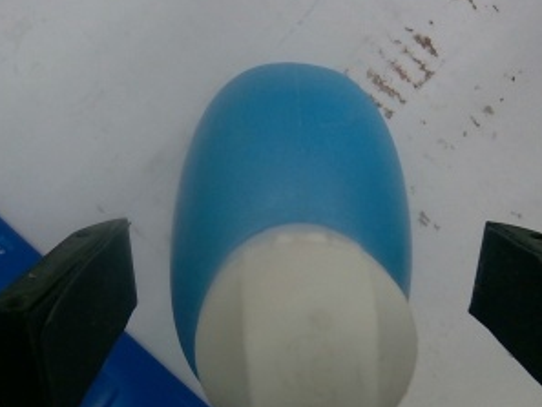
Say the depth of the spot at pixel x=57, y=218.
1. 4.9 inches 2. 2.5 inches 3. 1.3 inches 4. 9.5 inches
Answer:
4
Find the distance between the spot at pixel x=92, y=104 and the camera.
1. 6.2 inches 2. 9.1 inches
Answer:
2
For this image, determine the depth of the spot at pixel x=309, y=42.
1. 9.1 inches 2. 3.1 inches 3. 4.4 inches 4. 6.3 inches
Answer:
1
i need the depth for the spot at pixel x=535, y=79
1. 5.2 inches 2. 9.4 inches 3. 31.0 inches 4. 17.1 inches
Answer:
2
